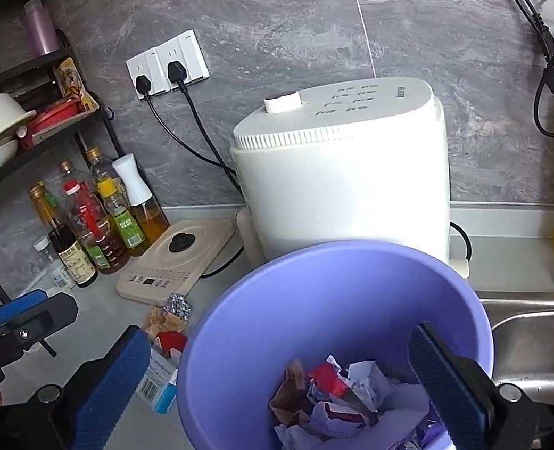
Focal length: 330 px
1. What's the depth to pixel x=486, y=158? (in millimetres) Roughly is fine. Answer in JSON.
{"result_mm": 390}
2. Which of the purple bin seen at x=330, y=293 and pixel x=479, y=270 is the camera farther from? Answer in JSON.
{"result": "pixel x=479, y=270"}
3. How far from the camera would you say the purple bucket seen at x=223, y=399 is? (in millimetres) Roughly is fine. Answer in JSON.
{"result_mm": 216}
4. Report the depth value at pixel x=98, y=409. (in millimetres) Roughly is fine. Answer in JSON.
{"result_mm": 67}
